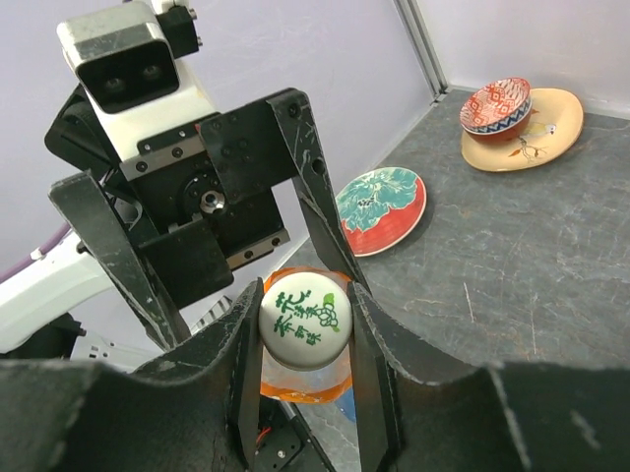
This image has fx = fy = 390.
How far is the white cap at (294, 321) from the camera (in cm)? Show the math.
True span ≈ 2.7 cm
Opposite edges: (259, 321), (351, 321)
Span in pixels = 351 − 259 = 92 px
Distance from the camera = focal length × true span ÷ span in pixels = 390 × 2.7 ÷ 92 = 11.4 cm
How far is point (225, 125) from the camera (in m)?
0.208
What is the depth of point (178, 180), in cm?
22.1
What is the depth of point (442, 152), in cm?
78.3
